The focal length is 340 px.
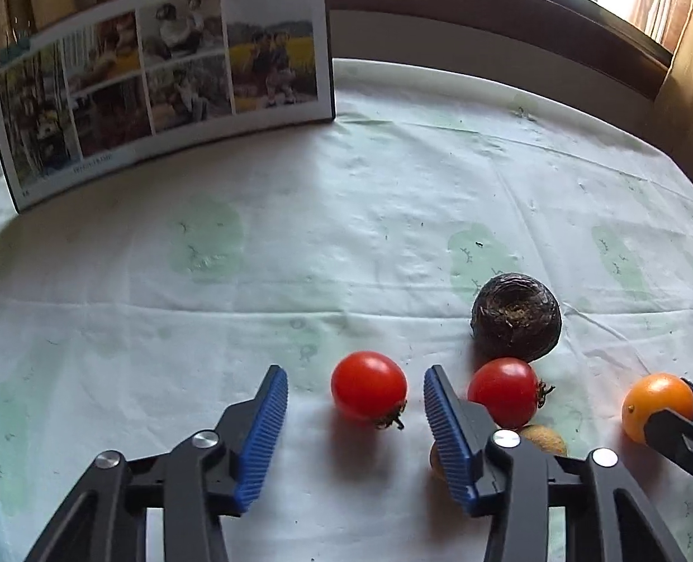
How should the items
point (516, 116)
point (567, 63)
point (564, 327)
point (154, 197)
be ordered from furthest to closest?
1. point (567, 63)
2. point (516, 116)
3. point (154, 197)
4. point (564, 327)

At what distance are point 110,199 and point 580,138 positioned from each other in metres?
0.480

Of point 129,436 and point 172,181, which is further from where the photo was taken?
point 172,181

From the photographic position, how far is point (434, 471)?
108 mm

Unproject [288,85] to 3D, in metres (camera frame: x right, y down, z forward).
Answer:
(-0.047, -0.155, 0.238)

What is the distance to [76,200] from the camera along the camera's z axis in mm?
198

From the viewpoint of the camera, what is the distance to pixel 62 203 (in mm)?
197

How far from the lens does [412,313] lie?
0.156 meters

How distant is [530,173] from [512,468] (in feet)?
0.824

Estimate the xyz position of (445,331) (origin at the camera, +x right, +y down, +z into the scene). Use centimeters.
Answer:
(4.5, 2.3, 15.1)

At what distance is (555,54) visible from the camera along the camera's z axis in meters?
0.496

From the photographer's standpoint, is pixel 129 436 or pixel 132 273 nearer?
pixel 129 436

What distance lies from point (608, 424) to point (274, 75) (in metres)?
0.314

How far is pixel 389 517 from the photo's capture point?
0.100 metres

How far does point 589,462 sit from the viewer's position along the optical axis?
0.195ft

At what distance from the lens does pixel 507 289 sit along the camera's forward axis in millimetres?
138

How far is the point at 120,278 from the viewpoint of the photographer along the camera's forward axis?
0.156 m

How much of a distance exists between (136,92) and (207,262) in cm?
16.0

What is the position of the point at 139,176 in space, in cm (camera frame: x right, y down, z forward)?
(-15.5, -7.9, 21.6)

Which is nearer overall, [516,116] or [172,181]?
[172,181]

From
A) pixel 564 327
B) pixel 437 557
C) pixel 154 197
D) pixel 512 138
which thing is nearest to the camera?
pixel 437 557

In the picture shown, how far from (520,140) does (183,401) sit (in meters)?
0.335

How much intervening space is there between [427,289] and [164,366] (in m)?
0.127
